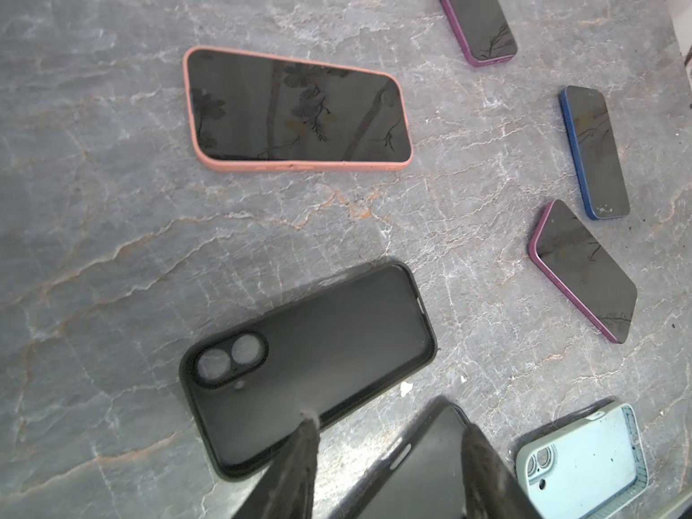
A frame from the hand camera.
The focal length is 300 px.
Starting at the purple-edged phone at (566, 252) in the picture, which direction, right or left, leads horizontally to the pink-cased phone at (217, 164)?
left
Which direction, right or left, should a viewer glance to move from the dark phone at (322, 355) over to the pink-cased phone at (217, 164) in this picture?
left
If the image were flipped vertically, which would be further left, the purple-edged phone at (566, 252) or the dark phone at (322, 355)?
the dark phone
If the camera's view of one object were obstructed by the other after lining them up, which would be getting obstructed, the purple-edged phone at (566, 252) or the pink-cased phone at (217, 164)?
the purple-edged phone
